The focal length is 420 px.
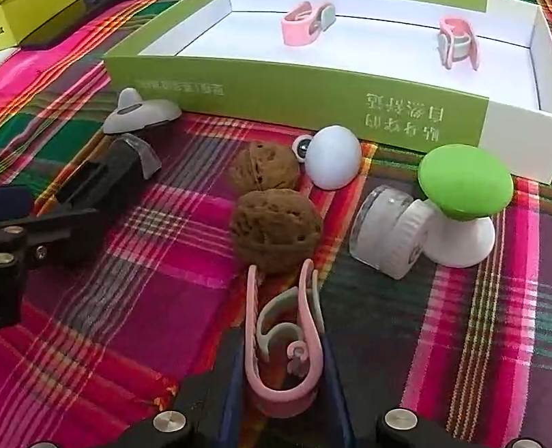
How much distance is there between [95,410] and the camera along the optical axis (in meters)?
0.122

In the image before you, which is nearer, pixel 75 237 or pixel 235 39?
pixel 75 237

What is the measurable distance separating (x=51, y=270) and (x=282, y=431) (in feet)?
0.394

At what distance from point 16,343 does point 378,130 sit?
0.586 ft

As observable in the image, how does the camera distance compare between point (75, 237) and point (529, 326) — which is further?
point (75, 237)

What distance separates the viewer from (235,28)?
0.965ft

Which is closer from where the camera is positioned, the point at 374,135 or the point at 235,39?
the point at 374,135

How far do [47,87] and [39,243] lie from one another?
227mm

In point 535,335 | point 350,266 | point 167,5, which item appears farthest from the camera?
point 167,5

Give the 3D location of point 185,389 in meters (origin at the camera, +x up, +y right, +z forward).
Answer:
(-0.038, -0.021, 0.090)

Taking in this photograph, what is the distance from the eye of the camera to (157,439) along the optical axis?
7.1 cm

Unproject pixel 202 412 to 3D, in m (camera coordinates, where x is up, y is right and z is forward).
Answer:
(-0.040, -0.016, 0.081)

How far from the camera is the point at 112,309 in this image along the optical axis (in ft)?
0.484

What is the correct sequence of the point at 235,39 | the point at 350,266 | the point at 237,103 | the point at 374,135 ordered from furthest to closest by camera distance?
the point at 235,39 → the point at 237,103 → the point at 374,135 → the point at 350,266

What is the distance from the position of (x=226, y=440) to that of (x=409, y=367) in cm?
6.7

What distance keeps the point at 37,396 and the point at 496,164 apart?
0.182 metres

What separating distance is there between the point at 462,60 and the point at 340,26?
0.300 feet

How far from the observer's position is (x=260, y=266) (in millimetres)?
142

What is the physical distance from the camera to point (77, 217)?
0.487ft

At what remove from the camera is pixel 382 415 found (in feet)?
0.253

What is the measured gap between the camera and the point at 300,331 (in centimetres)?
11.7

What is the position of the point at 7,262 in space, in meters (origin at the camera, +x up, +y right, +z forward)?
(-0.010, -0.071, 0.095)

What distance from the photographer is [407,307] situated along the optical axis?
132 mm
